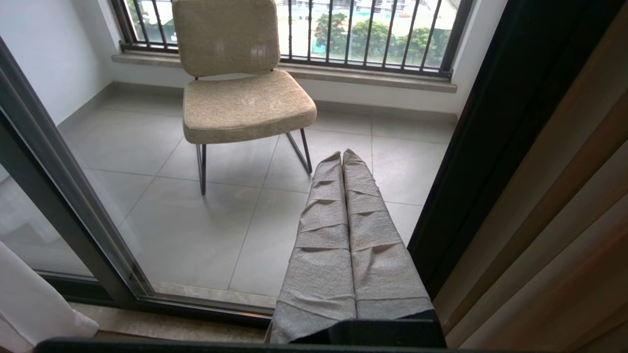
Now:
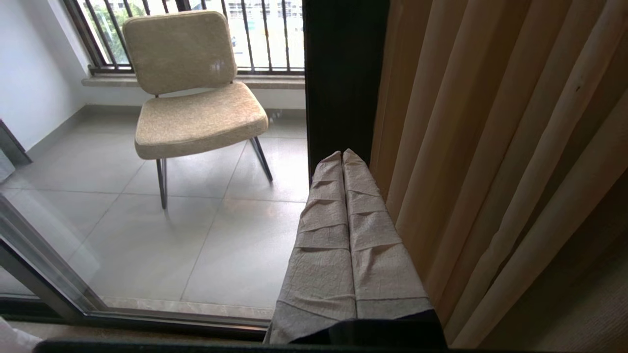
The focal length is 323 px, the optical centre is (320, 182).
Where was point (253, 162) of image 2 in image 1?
[290, 153]
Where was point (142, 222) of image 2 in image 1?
[181, 207]
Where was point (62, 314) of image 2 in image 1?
[114, 297]
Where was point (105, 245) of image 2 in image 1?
[144, 229]
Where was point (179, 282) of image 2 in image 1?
[225, 271]
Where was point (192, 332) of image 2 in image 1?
[245, 322]
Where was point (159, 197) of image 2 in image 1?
[198, 183]
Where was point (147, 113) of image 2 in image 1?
[193, 96]
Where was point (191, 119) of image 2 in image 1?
[238, 105]
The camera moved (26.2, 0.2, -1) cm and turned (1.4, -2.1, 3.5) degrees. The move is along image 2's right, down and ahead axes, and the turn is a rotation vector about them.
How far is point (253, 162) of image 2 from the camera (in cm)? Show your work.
In image 1: (290, 153)
Lens distortion: small
Corrected for the turn = (290, 153) rotated by (-1.4, 2.1, -3.5) degrees = (300, 163)
Shift in x = 300 − 253 = 47 px
Pixels from centre = 300 − 320 = -20 px
Depth = (focal length × move right − pixels from centre × move ahead) / shift = (323 × 26.2 − (-20) × (-1)) / 47 = (8462.6 − 20) / 47 = 8442.6 / 47 = 179.6 cm
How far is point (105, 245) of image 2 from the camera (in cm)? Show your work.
In image 1: (144, 229)
Lens distortion: small
Corrected for the turn = (144, 229) rotated by (-1.4, 2.1, -3.5) degrees = (162, 246)
Shift in x = 162 − 105 = 57 px
Pixels from centre = 162 − 320 = -158 px
Depth = (focal length × move right − pixels from centre × move ahead) / shift = (323 × 26.2 − (-158) × (-1)) / 57 = (8462.6 − 158) / 57 = 8304.6 / 57 = 145.7 cm
